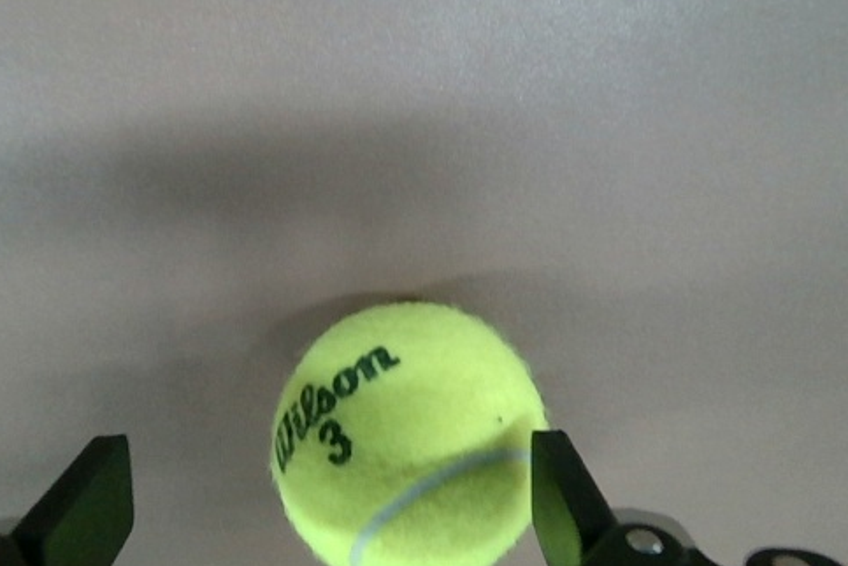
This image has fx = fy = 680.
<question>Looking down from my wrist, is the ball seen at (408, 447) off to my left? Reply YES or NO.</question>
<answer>NO</answer>
